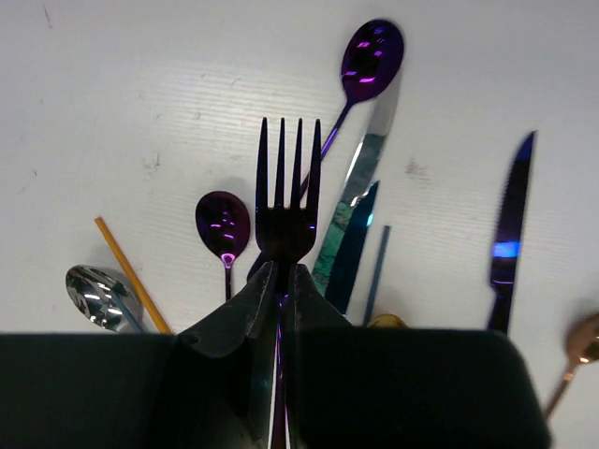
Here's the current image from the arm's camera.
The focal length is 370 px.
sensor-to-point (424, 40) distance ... 25.9 centimetres.
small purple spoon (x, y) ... (223, 222)
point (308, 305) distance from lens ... 9.8 centimetres.
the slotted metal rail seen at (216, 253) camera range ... Not in the image.
